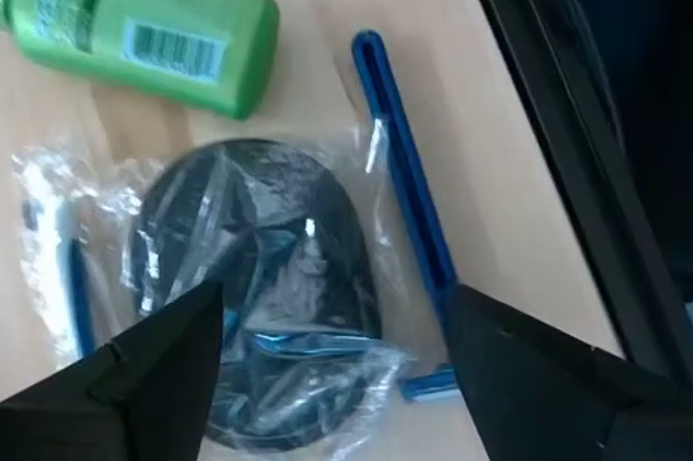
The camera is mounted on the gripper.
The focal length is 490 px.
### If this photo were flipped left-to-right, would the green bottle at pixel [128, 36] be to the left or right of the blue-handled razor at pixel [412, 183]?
right

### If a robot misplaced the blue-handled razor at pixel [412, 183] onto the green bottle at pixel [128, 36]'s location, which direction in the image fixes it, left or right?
right

